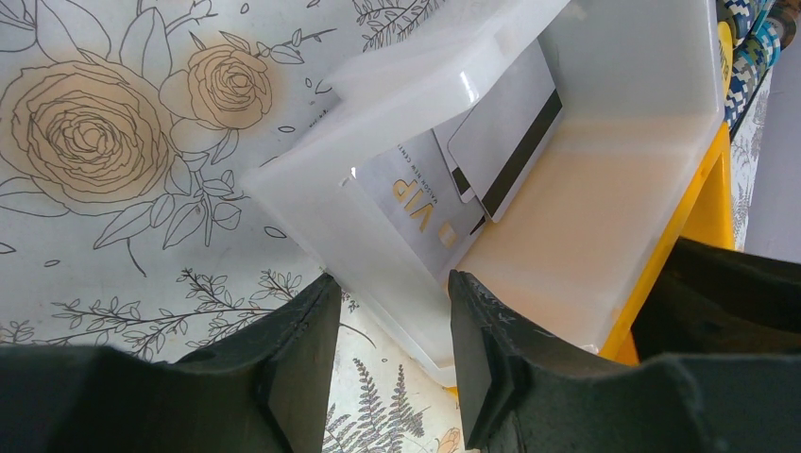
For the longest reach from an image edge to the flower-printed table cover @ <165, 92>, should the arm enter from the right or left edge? Right.
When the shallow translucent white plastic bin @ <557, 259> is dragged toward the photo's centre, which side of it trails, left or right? Right.
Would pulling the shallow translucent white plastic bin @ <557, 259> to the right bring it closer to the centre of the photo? No.
